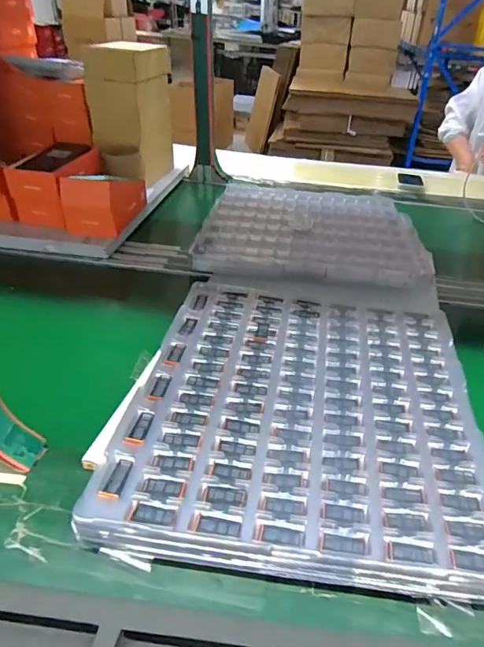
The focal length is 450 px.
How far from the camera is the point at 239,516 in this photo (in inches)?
15.85

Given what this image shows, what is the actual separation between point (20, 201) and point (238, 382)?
62.8 cm

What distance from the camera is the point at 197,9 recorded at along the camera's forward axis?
1031 millimetres

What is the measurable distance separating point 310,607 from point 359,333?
344 millimetres

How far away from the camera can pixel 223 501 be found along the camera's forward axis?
41.8cm

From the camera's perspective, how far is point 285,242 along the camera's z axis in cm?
82.4

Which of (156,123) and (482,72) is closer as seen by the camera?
(156,123)

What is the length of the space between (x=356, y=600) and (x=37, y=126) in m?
1.119

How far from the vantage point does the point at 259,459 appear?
1.462 feet

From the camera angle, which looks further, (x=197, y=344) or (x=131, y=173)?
(x=131, y=173)

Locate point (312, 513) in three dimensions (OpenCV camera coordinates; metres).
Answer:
(0.066, 0.172, 0.405)

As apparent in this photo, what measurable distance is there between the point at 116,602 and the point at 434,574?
10.27 inches

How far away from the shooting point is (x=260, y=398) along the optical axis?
20.46 inches

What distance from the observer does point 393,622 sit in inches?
14.82

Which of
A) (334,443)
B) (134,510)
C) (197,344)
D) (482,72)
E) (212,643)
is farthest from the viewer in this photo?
(482,72)

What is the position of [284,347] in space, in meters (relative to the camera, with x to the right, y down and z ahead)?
(0.059, 0.031, 0.595)

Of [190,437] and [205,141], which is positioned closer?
[190,437]

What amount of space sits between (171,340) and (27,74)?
0.802 m

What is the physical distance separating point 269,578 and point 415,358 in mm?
328

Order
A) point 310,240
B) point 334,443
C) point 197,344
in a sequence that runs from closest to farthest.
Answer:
point 334,443 → point 197,344 → point 310,240

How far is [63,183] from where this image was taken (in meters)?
0.849

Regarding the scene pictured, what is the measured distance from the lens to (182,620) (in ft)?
1.190

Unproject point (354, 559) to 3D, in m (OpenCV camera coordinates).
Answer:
(0.098, 0.201, 0.379)
